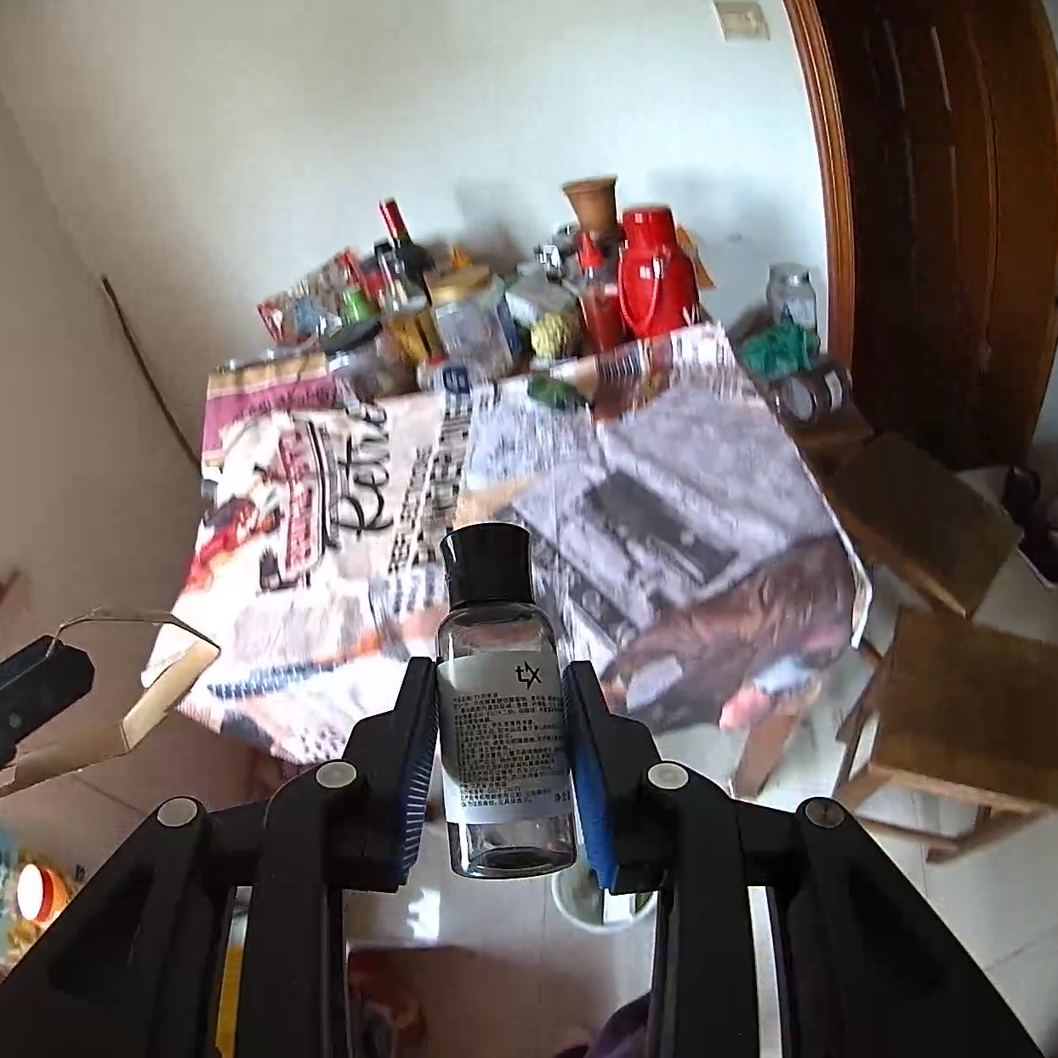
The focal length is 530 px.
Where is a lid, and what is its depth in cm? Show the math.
Position in the image: (487, 563)
Endpoints: (445, 568), (529, 560)
Apparent span = sqrt((529 - 445)**2 + (568 - 560)**2) = 84 px
Physical span ~ 1.9 cm
Distance = focal length * physical span / apparent span = 530 * 1.9 / 84 = 12.0 cm
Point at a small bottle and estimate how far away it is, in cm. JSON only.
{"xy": [501, 720], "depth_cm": 9.5}
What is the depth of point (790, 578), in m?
0.364
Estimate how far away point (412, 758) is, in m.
0.082
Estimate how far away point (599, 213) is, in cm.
59.9
